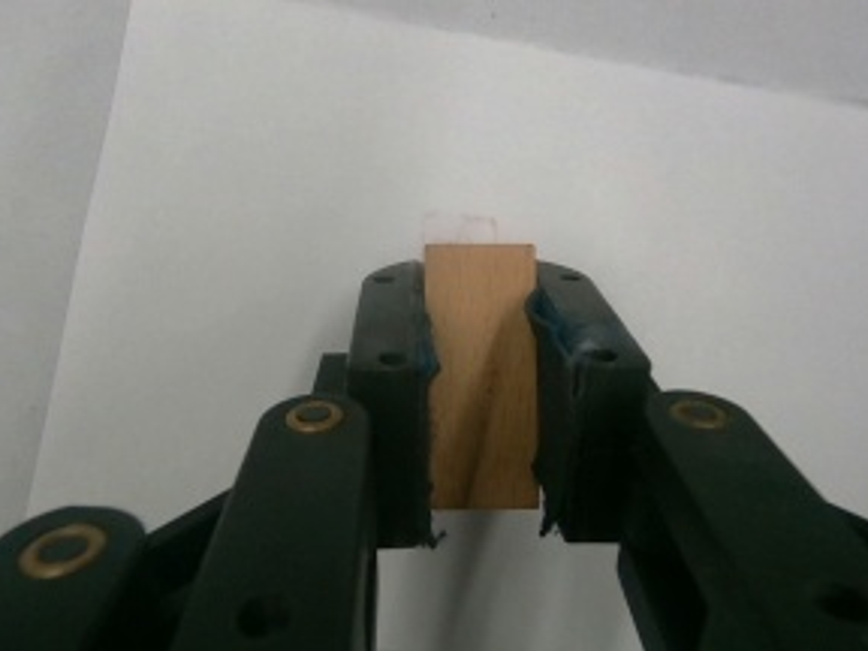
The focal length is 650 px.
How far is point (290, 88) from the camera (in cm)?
11.0
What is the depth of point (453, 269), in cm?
9.7
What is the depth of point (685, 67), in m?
0.12
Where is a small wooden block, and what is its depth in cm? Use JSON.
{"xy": [477, 278], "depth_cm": 9.7}
